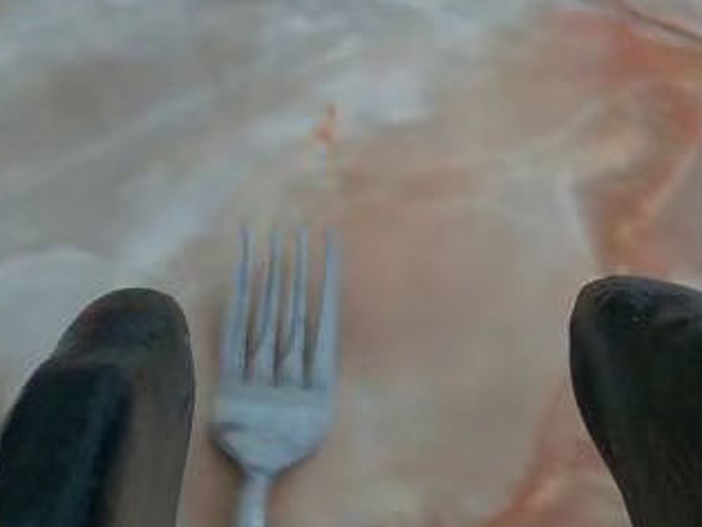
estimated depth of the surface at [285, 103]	26 cm
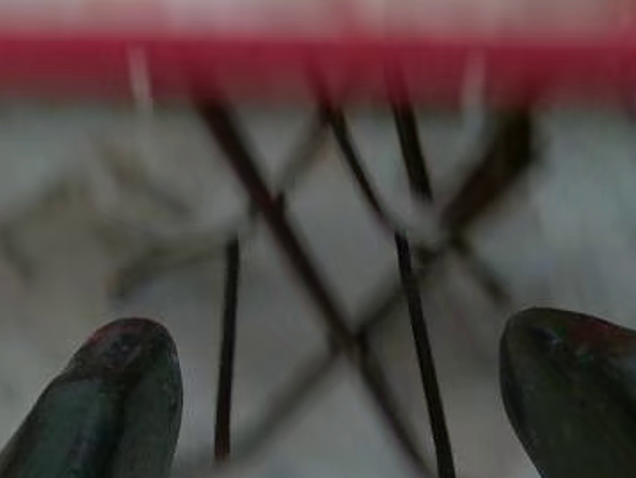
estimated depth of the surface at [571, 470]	8 cm
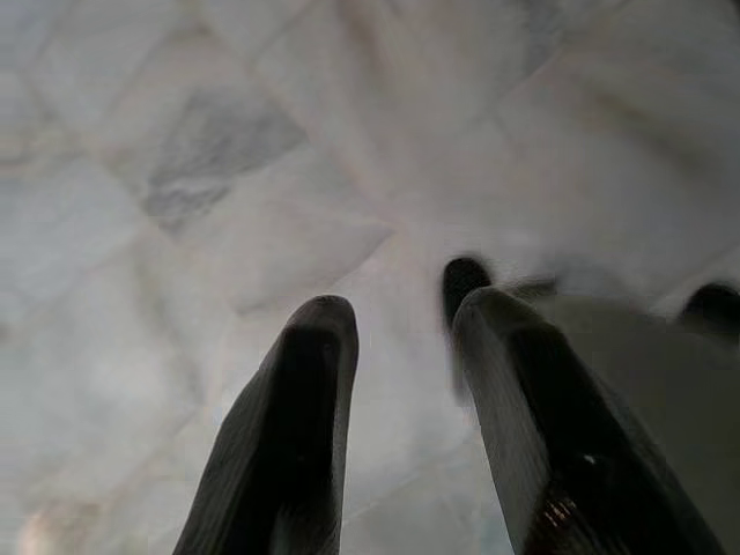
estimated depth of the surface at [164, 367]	70 cm
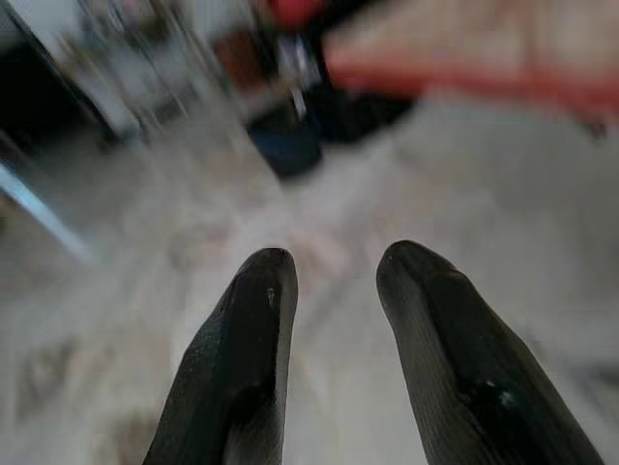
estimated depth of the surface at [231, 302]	7 cm
